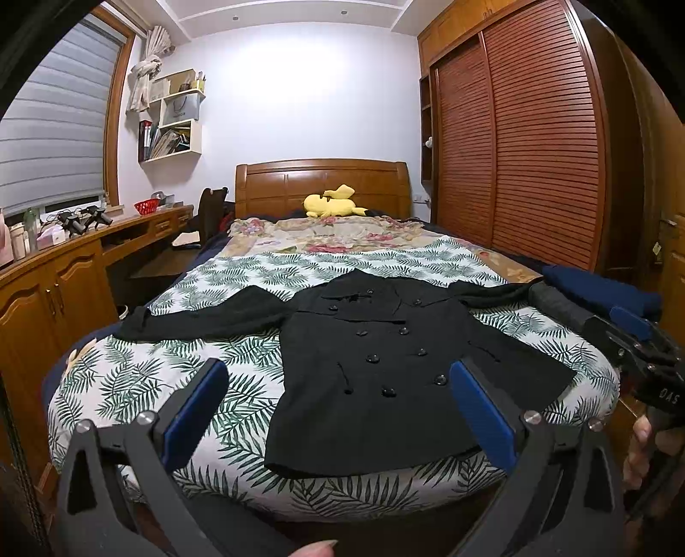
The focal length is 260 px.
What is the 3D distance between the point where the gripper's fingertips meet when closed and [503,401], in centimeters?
8.1

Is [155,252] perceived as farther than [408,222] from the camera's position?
No

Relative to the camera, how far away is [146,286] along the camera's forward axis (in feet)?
3.859

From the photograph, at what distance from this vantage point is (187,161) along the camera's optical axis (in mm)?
1822

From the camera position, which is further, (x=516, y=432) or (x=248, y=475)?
(x=248, y=475)

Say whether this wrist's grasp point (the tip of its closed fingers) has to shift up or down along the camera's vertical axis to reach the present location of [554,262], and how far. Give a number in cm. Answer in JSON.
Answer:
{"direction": "up", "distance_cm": 13.3}

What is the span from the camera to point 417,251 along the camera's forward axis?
1190 millimetres

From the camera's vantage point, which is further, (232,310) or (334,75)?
(334,75)

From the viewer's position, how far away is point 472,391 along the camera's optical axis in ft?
0.291

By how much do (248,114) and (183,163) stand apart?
0.709 meters

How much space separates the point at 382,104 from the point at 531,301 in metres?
2.091

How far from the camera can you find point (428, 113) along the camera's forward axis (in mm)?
1841

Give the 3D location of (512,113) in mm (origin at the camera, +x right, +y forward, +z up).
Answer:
(833, 863, 838)

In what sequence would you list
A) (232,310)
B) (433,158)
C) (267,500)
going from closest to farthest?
(267,500), (232,310), (433,158)

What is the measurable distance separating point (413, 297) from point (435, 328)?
0.165m

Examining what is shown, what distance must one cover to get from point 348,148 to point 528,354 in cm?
209.3

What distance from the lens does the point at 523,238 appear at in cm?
99.1

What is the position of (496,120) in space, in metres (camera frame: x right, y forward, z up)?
(0.817, 0.998, 0.871)

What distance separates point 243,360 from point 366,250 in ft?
2.891

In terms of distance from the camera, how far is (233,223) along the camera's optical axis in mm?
1666

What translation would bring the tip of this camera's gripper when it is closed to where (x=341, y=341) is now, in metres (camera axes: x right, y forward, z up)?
(0.002, 0.377, -0.073)

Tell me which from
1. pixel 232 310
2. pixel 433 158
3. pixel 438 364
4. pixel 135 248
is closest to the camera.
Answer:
pixel 438 364

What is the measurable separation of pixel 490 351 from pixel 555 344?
0.628 ft

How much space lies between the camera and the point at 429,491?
23.5cm

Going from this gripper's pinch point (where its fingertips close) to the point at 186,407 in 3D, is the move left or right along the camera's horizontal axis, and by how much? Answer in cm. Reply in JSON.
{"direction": "left", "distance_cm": 5.5}

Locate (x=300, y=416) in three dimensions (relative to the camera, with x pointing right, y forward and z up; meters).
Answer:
(-0.051, 0.304, -0.167)

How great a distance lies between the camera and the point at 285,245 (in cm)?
134.4
